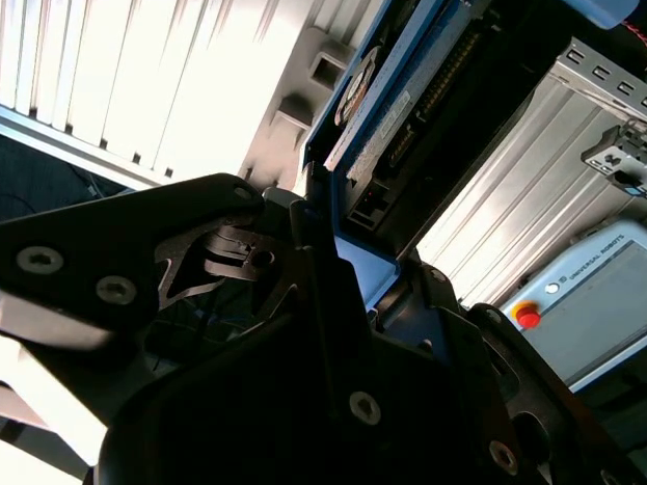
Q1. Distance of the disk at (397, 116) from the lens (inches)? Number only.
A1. 4.8

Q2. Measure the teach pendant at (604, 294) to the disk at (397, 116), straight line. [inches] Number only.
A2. 22.3

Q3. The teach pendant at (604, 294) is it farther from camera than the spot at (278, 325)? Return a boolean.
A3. true

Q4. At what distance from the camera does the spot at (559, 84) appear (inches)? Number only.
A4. 16.9

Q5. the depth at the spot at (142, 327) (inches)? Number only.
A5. 2.7

